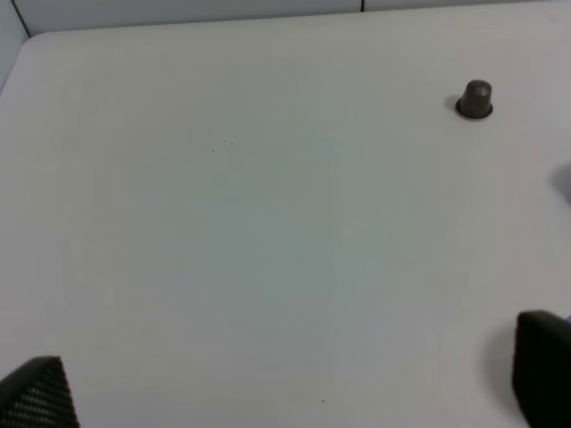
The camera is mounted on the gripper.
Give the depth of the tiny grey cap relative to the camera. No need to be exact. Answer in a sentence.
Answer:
Its depth is about 54 centimetres.
